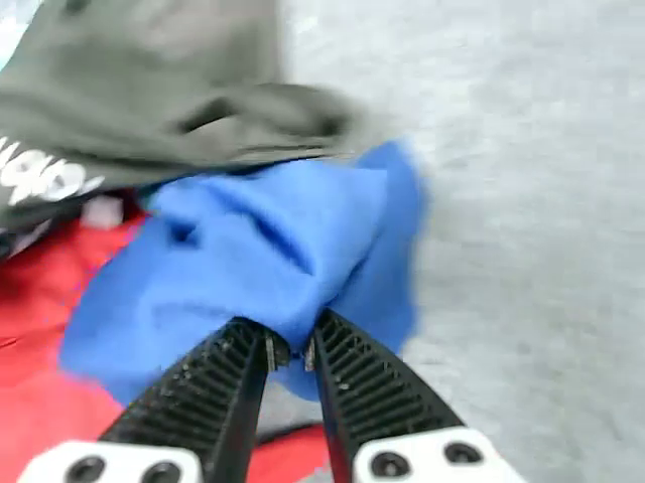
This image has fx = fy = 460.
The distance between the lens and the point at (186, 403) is 8.9 centimeters.
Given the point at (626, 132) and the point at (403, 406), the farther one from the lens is the point at (626, 132).
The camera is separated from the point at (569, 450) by 27.4 centimeters.
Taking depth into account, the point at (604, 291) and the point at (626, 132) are 10.3 centimeters apart.
